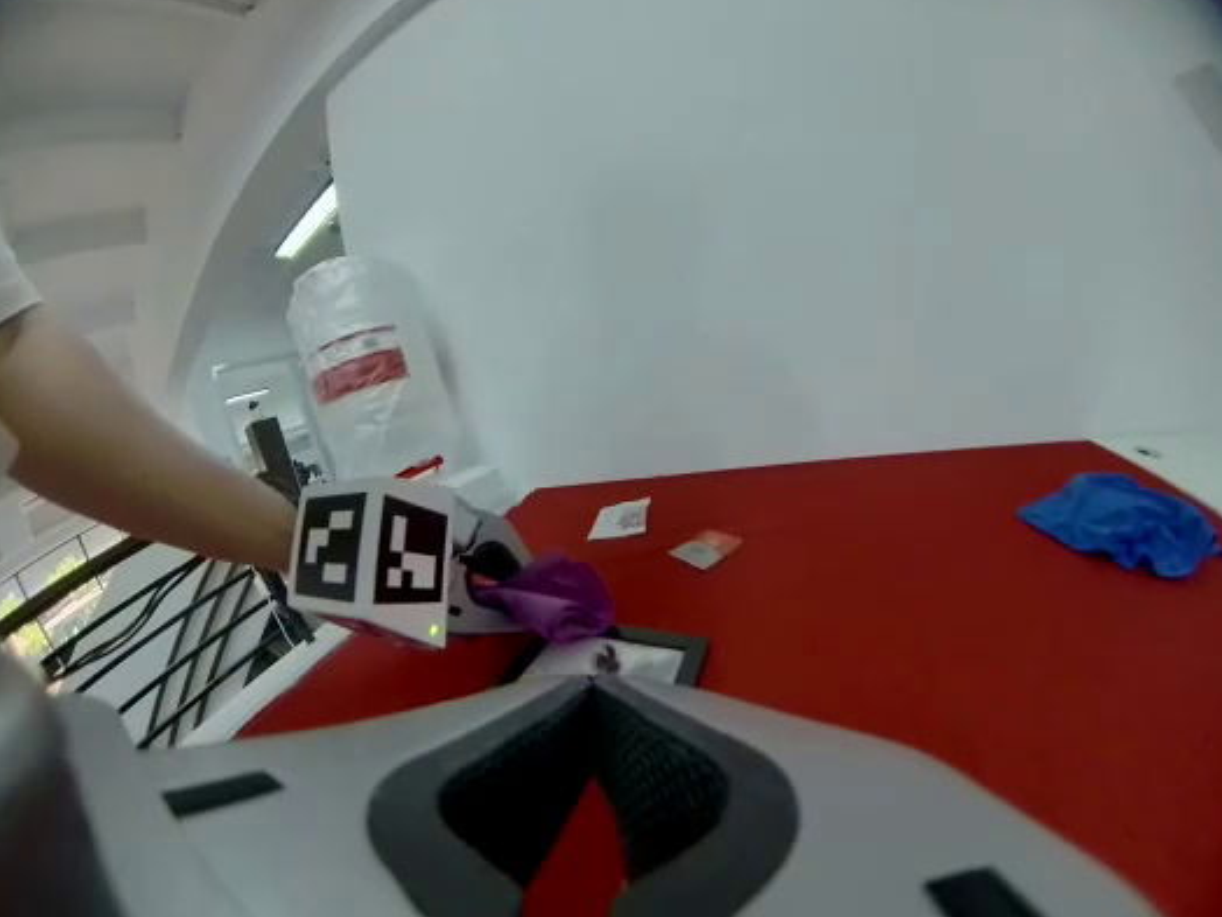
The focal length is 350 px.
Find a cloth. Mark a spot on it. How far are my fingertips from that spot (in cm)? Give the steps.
Where the fingertips would meet: pixel (564, 668), depth ≈ 10.7 cm
Cloth: pixel (560, 600), depth ≈ 26.6 cm
Forward = object depth - fingertip depth = 26.6 - 10.7 = 15.9 cm
Right of the fingertips ≈ -1.3 cm
Down from the fingertips ≈ 2.3 cm
Total distance = √(forward² + right² + down²) = √(15.9² + (-1.3)² + 2.3²) = 16.1 cm
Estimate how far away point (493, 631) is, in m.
0.259
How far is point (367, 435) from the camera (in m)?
0.573
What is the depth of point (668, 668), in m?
0.247
